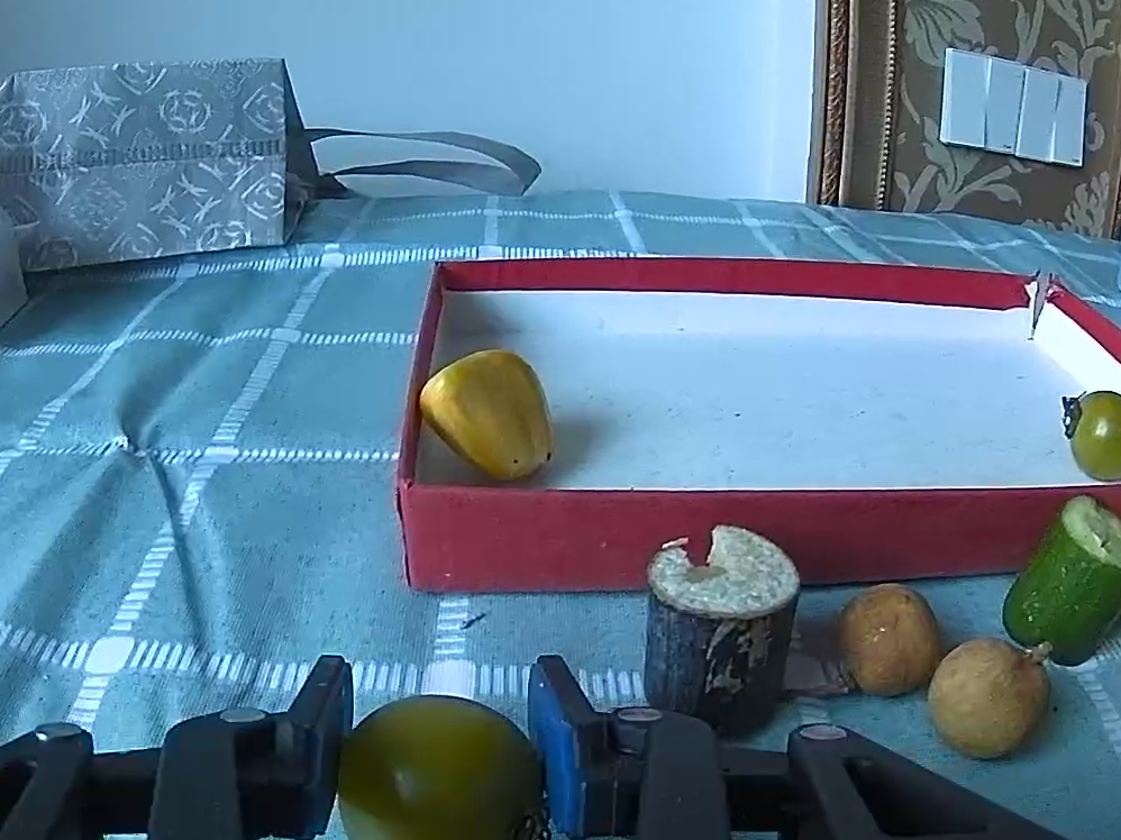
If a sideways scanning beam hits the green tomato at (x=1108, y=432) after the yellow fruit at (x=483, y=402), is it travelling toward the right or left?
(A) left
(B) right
(B) right
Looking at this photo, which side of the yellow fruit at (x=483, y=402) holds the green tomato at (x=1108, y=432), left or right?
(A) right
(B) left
(A) right
